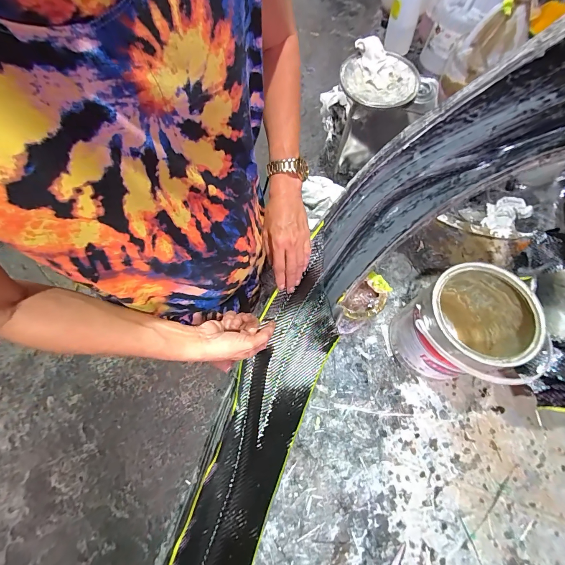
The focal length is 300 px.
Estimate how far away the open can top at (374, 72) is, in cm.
56.5
